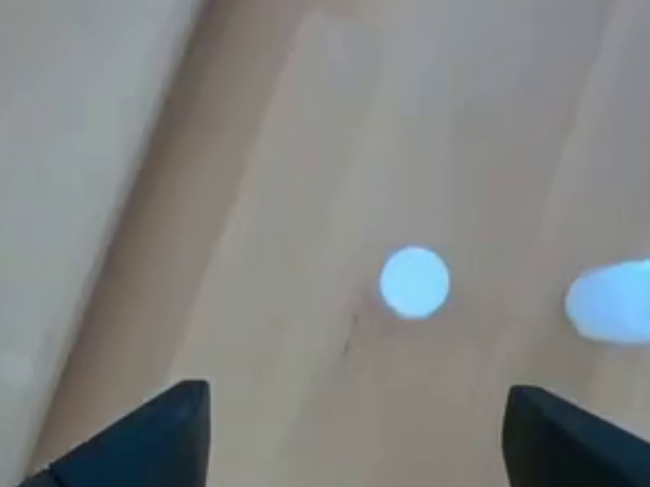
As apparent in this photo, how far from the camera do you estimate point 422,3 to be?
0.366m

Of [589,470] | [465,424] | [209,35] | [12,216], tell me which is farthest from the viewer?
[209,35]

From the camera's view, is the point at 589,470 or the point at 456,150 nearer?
the point at 589,470

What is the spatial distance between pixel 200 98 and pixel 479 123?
0.135 metres

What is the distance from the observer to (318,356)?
34.5cm

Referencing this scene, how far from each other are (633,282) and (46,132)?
9.75 inches

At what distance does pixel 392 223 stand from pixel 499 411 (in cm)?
10.2

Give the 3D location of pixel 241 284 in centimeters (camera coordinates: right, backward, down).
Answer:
(-4.0, -34.9, 2.0)

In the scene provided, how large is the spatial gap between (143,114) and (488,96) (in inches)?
6.41

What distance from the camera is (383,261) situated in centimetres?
35.0

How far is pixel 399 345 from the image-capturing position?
0.346 meters

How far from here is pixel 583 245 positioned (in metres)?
0.352

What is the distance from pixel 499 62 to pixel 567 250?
0.096m

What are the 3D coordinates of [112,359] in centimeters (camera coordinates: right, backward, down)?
(-10.2, -34.5, 5.6)

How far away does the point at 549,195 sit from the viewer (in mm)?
355

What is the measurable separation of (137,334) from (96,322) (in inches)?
0.81

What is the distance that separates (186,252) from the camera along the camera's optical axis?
1.152ft

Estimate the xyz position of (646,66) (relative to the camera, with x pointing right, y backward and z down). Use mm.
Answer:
(153, -362, -84)

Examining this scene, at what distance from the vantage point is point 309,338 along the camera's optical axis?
346mm

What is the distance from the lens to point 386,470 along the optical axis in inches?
13.35

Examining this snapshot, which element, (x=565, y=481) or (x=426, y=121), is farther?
(x=426, y=121)

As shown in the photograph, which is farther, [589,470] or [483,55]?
[483,55]

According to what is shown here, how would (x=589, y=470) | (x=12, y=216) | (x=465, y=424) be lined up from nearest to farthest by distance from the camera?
(x=589, y=470) < (x=12, y=216) < (x=465, y=424)
